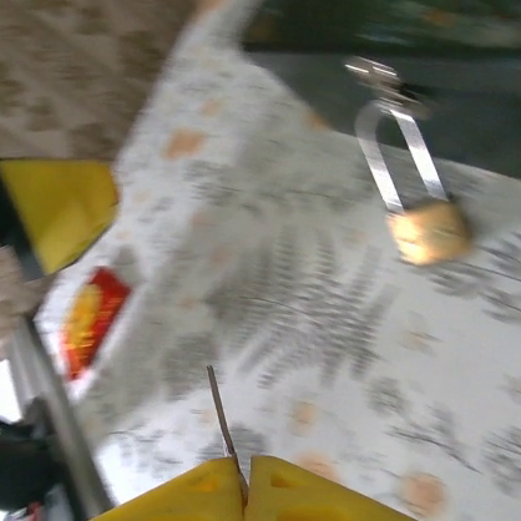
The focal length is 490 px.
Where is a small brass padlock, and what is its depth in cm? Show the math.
Location: (430, 233)
Edge pixels: (363, 58), (441, 259)
Size in pixels = √((441 − 363)² + (259 − 58)²) = 216 px
Real size ≈ 9.0 cm
Distance = focal length × real size ÷ size in pixels = 490 × 9.0 ÷ 216 = 20.4 cm
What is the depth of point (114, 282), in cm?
47.9
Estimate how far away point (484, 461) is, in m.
0.18
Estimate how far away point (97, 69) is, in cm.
65.2
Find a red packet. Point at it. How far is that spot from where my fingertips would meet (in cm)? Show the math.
Where the fingertips would meet: pixel (242, 484), depth ≈ 9.3 cm
Red packet: pixel (99, 302), depth ≈ 46.9 cm
Ahead = object depth − fingertip depth = 46.9 − 9.3 = 37.6 cm
Right of the fingertips ≈ -13.4 cm
Down from the fingertips ≈ -3.2 cm
Distance = √(ahead² + right² + down²) = √(37.6² + (-13.4)² + (-3.2)²) = 40.0 cm
